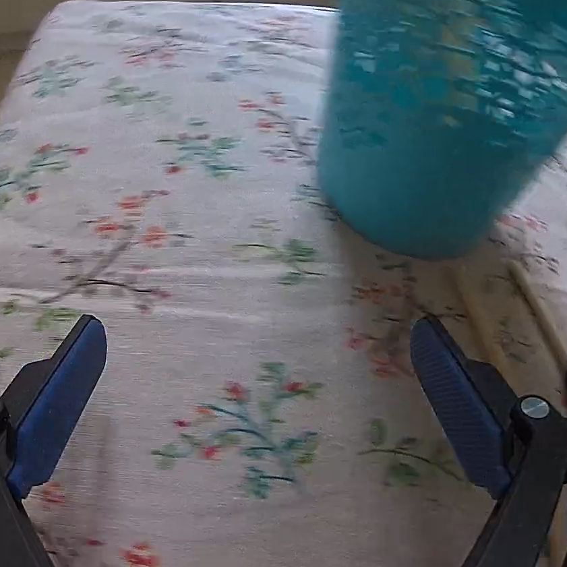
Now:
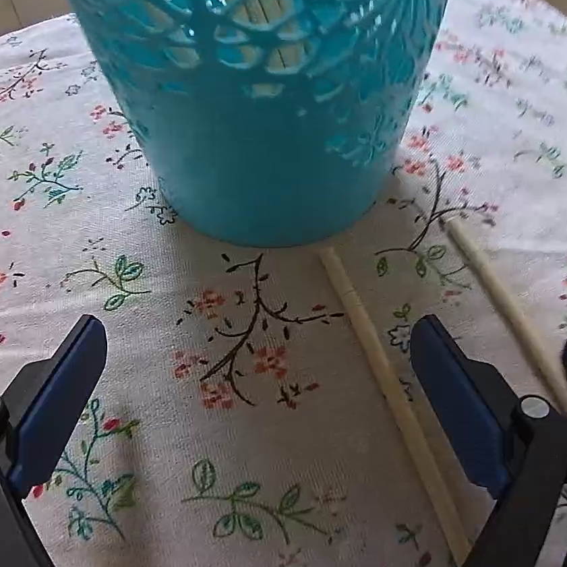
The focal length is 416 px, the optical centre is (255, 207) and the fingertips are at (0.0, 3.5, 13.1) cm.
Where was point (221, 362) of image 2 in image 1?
[385, 340]
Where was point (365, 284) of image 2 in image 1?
[481, 297]
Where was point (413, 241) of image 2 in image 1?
[507, 272]
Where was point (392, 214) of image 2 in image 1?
[492, 250]
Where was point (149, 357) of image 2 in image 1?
[326, 330]
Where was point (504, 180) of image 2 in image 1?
[562, 242]
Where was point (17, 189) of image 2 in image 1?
[168, 154]
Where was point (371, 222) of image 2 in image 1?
[480, 252]
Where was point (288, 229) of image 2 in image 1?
[433, 245]
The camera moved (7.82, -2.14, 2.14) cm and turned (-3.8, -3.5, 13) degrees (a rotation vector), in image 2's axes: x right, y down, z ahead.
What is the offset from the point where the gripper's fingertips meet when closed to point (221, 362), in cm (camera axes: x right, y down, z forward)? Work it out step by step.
In image 1: (385, 340)
Lens distortion: significant, but it mostly cancels in the depth
Without the rotation = (385, 340) rotated by (3.8, 3.5, -13) degrees = (435, 278)
Shift in x = 435 - 221 = 214 px
Pixels from centre = 435 - 255 = 180 px
Depth = (focal length * move right - pixels from centre * move ahead) / shift = (416 * 7.82 - 180 * 2.14) / 214 = (3253.12 - 385.2) / 214 = 2867.92 / 214 = 13.4 cm
Right of the camera: about -1.2 cm
Down from the camera: about 5.3 cm
From the fingertips = (right, down, depth) - fingertips = (-1.2, 5.3, 13.4) - (0.0, 3.5, 13.1) = (-1.2, 1.8, 0.3) cm
Between the fingers? no
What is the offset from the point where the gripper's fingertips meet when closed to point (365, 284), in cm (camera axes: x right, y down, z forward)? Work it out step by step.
In image 1: (481, 297)
Lens distortion: too large to triangulate
Estimated depth: about 13.8 cm
Right of the camera: about 3.8 cm
Down from the camera: about 2.7 cm
From the fingertips = (right, down, depth) - fingertips = (3.8, 2.7, 13.8) - (0.0, 3.5, 13.1) = (3.8, -0.8, 0.7) cm
Between the fingers? maybe
